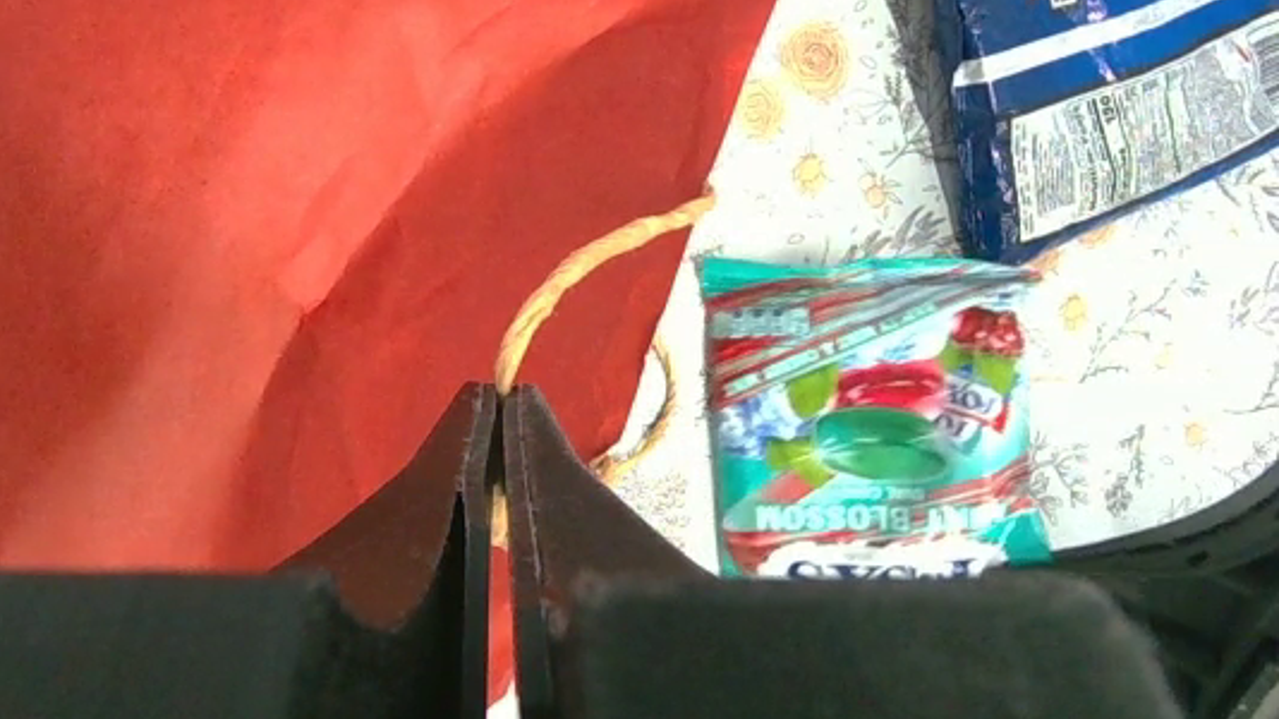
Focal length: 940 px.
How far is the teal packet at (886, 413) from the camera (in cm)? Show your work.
True span ≈ 12.4 cm
Opposite edges: (710, 423), (1026, 406)
Span in the image = √((1026 - 710)² + (423 - 406)²) = 316 px
Distance from the camera = focal length × true span / span in the image = 940 × 12.4 / 316 = 36.9 cm
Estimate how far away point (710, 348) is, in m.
0.410
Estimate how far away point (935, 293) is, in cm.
37.7
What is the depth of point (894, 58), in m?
0.453
